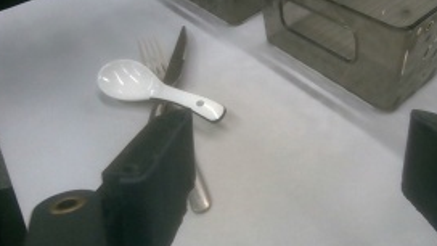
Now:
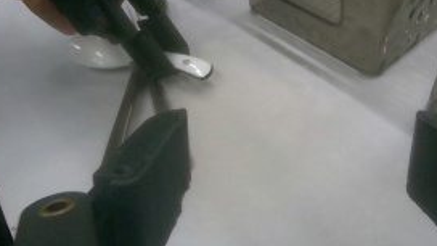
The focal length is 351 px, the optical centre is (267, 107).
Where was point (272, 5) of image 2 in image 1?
[288, 38]
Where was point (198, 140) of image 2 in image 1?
[216, 177]
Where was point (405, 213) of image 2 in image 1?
out of view
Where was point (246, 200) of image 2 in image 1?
[262, 240]
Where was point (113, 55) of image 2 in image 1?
[134, 87]
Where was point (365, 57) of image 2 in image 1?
[380, 93]
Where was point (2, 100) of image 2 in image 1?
[32, 133]
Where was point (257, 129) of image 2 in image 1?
[273, 166]
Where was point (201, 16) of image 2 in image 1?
[219, 47]
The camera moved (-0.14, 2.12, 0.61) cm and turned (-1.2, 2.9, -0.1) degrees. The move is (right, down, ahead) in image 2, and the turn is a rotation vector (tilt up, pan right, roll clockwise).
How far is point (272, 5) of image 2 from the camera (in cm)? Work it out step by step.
Same point in image 1: (288, 38)
Lens distortion: small
With the camera's turn undone = (288, 38) rotated by (1.2, -2.9, 0.1) degrees = (270, 30)
Parallax in y = 30 - 5 = 25 px
Pixels from centre = 30 - 107 = -77 px
Depth = (focal length * move down - pixels from centre * move ahead) / parallax = (351 * 2.12 - (-77) * 0.61) / 25 = (744.12 - (-46.97)) / 25 = 791.09 / 25 = 31.6 cm
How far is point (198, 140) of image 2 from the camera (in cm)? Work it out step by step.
Same point in image 1: (216, 177)
Lens distortion: small
With the camera's turn undone = (216, 177) rotated by (1.2, -2.9, 0.1) degrees = (198, 170)
Parallax in y = 170 - 140 = 30 px
Pixels from centre = 170 - 107 = 63 px
Depth = (focal length * move down - pixels from centre * move ahead) / parallax = (351 * 2.12 - 63 * 0.61) / 30 = (744.12 - 38.43) / 30 = 705.69 / 30 = 23.5 cm
